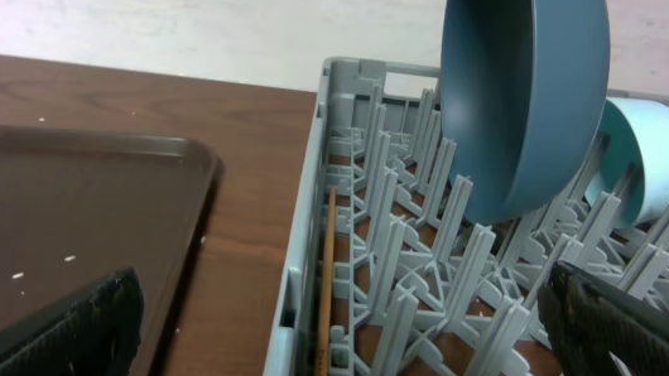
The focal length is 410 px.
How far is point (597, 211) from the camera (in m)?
0.297
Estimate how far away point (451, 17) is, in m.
0.339
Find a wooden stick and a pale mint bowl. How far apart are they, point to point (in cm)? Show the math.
Wooden stick: pixel (327, 266), depth ≈ 29.7 cm
Pale mint bowl: pixel (649, 165), depth ≈ 31.3 cm
Offset across the image ≈ 25.8 cm
Depth offset = 31.3 − 29.7 = 1.6 cm
Total distance = √(offset across the image² + depth offset²) = √(25.8² + 1.6²) = 25.8 cm
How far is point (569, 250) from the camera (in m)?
0.244
